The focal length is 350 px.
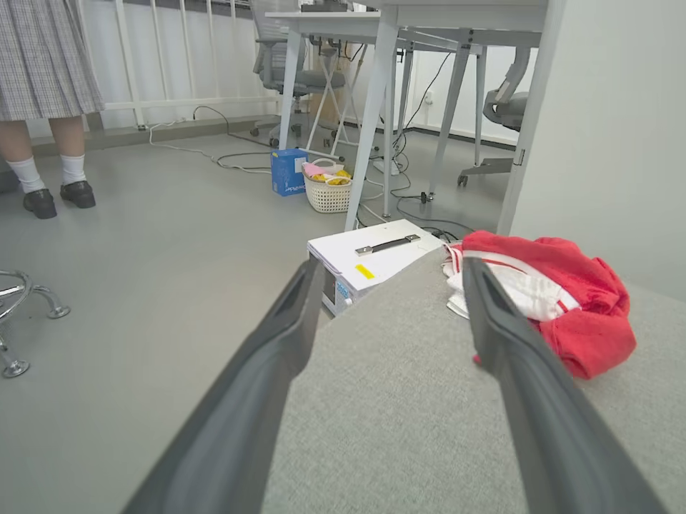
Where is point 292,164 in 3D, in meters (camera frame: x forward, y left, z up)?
(1.639, 0.229, 0.432)

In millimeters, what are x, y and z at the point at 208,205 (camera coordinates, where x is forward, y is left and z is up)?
(1620, 597, 231)

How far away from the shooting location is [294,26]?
1.417 m

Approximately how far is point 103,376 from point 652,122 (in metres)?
1.155

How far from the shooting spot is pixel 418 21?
883 millimetres

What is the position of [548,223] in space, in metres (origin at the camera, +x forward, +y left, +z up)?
(0.687, -0.429, 0.071)

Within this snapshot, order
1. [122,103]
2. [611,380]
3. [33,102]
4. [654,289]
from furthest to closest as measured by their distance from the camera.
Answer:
[122,103] > [33,102] > [654,289] > [611,380]

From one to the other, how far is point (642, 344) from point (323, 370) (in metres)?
0.309

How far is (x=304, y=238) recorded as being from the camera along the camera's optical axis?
4.389ft

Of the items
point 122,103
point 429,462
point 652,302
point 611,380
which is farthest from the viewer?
point 122,103

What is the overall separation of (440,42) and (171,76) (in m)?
2.052

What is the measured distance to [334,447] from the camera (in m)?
0.256

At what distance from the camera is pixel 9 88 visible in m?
1.075

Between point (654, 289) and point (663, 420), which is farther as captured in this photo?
point (654, 289)

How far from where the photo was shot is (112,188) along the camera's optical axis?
180.7cm

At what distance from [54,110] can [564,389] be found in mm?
1585

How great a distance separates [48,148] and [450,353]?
2.582m

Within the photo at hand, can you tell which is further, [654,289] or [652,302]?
[654,289]

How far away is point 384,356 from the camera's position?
32.4cm

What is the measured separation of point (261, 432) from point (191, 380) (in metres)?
0.812

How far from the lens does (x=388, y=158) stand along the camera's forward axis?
1391mm

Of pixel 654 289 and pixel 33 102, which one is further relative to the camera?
pixel 33 102

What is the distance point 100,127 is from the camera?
2.408 metres
